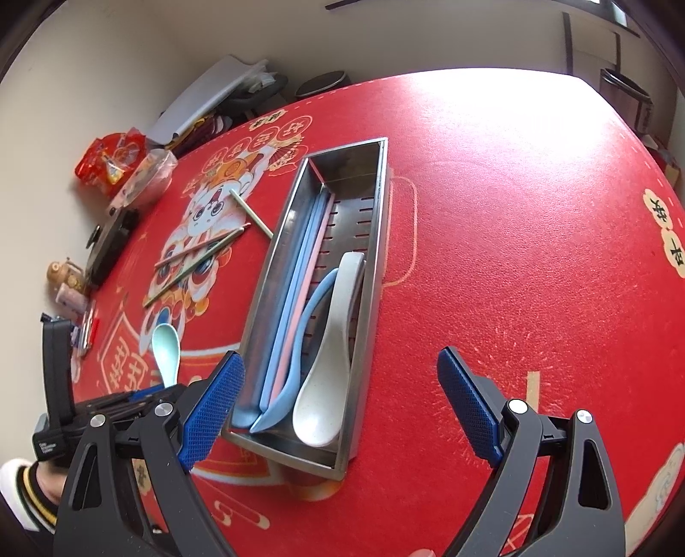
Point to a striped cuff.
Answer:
(34, 480)

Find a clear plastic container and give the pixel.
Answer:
(146, 176)

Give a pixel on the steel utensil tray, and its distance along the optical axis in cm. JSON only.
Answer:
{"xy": [377, 240], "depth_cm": 17.9}

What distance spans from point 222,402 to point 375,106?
437 millimetres

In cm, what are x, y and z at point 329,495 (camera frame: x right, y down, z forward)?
(-0.6, 15.2, 14.6)

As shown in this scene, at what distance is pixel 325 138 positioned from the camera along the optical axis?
1.155 feet

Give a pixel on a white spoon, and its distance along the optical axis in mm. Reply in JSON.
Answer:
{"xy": [330, 356], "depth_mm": 180}

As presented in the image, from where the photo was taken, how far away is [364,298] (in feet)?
0.53

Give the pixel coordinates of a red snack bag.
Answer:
(111, 159)

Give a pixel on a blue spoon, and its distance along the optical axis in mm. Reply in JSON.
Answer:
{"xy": [289, 393], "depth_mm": 170}

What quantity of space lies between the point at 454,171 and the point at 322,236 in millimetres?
152

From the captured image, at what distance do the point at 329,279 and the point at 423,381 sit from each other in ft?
0.34

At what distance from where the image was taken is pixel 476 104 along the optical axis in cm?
27.2

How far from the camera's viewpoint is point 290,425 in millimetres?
174

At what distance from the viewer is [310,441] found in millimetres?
147

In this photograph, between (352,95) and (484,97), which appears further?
(352,95)

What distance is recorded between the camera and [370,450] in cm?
15.3

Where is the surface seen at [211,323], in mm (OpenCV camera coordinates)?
(-139, 43, 267)

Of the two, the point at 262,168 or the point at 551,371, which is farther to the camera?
the point at 262,168

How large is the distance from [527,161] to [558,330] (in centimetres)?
18.0

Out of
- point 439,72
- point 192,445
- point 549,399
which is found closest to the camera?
point 192,445

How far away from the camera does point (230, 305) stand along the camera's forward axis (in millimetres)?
266

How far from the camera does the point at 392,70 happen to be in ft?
2.86
